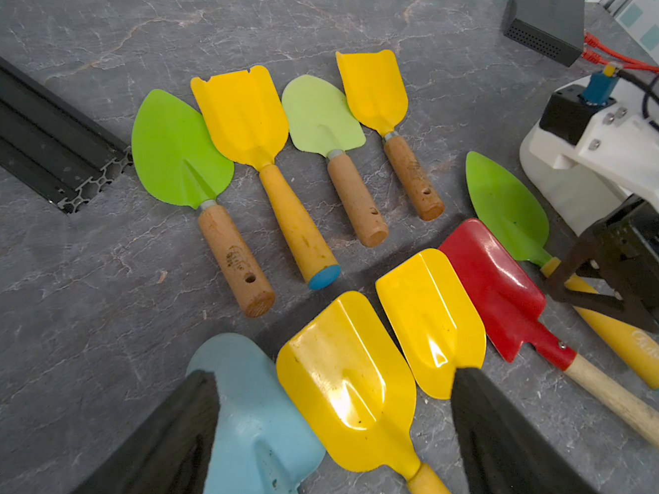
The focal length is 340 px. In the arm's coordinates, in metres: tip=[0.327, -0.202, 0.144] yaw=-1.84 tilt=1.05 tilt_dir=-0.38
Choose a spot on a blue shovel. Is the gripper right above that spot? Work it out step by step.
Blue shovel: at (251, 418)
Where the gripper would land: (290, 411)
Error right in the picture ≈ -0.023 m
Error up in the picture ≈ -0.003 m
Picture right, in the arm's axes = (cos(yaw), sin(yaw)) = (cos(-1.84), sin(-1.84)) = (-0.266, -0.964)
Picture up, in the arm's axes = (-sin(yaw), cos(yaw)) = (0.964, -0.266)
Move = error right × picture right + error up × picture up = -0.023 × (-0.266, -0.964) + (-0.003) × (0.964, -0.266) = (0.003, 0.023) m
Target = tip + move = (0.327, -0.202) + (0.003, 0.023) = (0.330, -0.179) m
Distance to move = √(0.003² + 0.023²) = 0.023 m
Lined up (within 0.02 m)? 0.023 ≥ 0.02, so no
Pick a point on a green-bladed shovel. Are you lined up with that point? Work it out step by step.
Green-bladed shovel: at (507, 206)
Where the gripper would land: (290, 411)
Error right in the picture ≈ 0.196 m
Error up in the picture ≈ 0.157 m
Picture right, in the arm's axes = (cos(yaw), sin(yaw)) = (cos(-1.84), sin(-1.84)) = (-0.266, -0.964)
Picture up, in the arm's axes = (-sin(yaw), cos(yaw)) = (0.964, -0.266)
Move = error right × picture right + error up × picture up = 0.196 × (-0.266, -0.964) + 0.157 × (0.964, -0.266) = (0.099, -0.231) m
Target = tip + move = (0.327, -0.202) + (0.099, -0.231) = (0.426, -0.433) m
Distance to move = √(0.099² + (-0.231)²) = 0.251 m
Lined up (within 0.02 m)? 0.251 ≥ 0.02, so no
